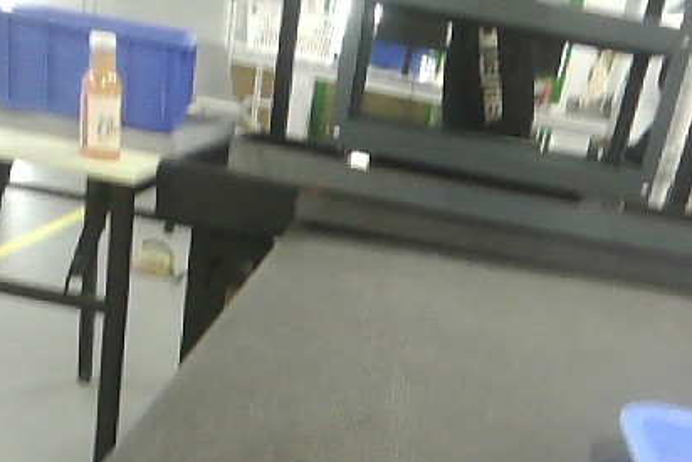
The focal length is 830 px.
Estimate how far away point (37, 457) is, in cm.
207.5
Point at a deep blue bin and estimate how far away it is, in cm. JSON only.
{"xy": [37, 44], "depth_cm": 129.6}
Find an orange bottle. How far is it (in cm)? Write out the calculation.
Location: (101, 86)
Edges: (101, 32), (101, 158)
Size in pixels = 158 - 32 = 126 px
Physical size ≈ 18.5 cm
Depth = focal length · physical size / size in pixels = 830 · 18.5 / 126 = 121.9 cm
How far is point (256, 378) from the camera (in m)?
0.55
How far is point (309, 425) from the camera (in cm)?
49.7
